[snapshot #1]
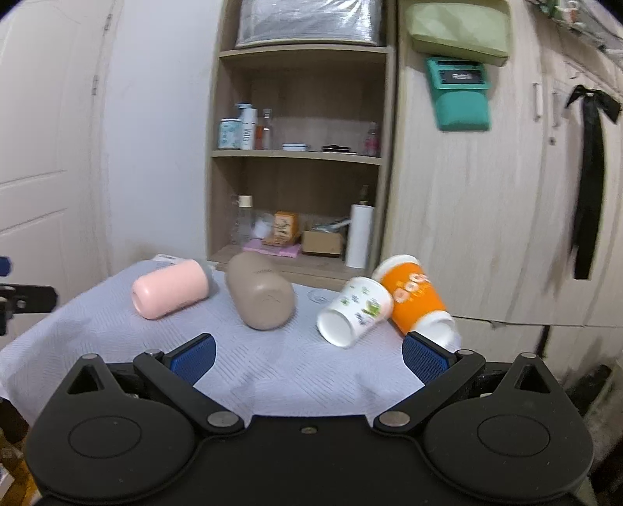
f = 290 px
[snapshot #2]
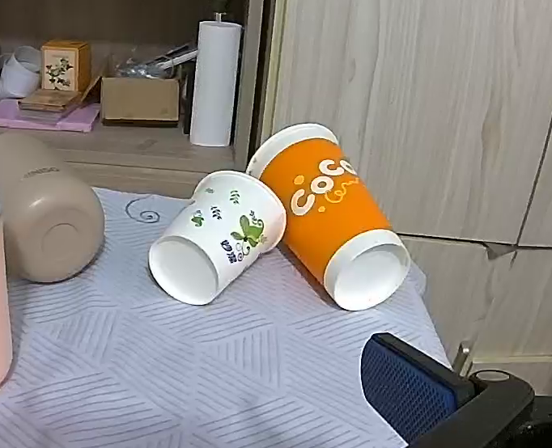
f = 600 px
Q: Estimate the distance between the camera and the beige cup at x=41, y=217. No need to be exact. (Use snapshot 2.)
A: 35 centimeters
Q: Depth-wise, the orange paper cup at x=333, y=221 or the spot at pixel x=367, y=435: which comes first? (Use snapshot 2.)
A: The spot at pixel x=367, y=435
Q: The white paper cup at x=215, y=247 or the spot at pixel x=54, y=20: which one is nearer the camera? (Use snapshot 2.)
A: The white paper cup at x=215, y=247
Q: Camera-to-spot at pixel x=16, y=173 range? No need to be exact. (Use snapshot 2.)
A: 36 centimeters
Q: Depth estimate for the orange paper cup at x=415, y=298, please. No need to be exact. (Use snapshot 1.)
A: 35 centimeters
